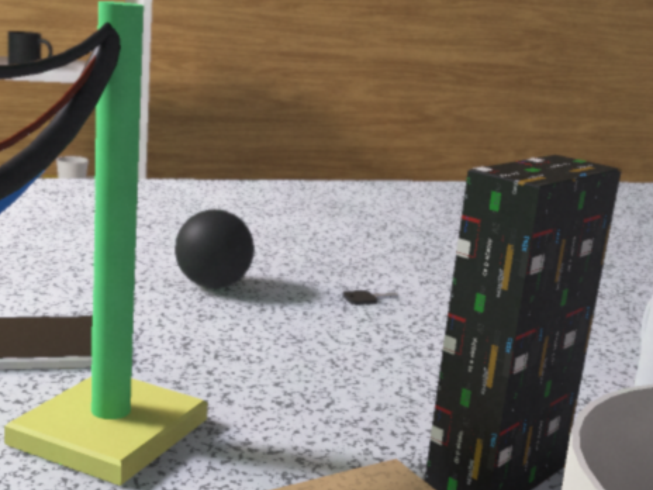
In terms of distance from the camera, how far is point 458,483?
1.538 feet

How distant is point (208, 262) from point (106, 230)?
25.8 centimetres

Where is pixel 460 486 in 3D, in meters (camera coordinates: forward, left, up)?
(0.468, -0.069, -0.125)

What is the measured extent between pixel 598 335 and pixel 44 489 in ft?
1.523

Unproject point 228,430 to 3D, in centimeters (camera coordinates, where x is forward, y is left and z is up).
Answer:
(53.1, 5.8, -10.9)

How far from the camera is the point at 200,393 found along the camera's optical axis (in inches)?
22.53

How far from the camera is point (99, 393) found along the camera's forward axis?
1.624ft

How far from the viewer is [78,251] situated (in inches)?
32.30

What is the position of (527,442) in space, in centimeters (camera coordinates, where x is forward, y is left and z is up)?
(47.5, -10.5, -10.4)

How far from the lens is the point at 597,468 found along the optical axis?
1.333 ft

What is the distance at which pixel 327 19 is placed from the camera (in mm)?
2902

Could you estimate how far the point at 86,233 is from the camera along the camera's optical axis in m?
0.876

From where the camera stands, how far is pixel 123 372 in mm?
494

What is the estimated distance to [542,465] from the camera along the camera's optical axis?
49.9 cm
